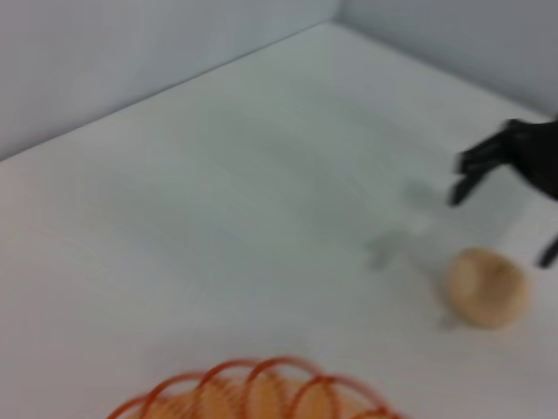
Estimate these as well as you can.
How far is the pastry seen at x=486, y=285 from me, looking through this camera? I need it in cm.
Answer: 47.6 centimetres
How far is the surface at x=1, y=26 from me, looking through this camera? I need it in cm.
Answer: 39.4 centimetres
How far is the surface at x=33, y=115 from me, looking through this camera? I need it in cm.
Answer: 46.6 centimetres
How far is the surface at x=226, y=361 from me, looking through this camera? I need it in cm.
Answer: 37.1 centimetres
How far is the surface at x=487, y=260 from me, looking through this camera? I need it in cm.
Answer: 49.1 centimetres
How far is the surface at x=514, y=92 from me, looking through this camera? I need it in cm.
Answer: 87.2 centimetres
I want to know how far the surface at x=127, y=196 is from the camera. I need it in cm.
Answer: 46.5 centimetres
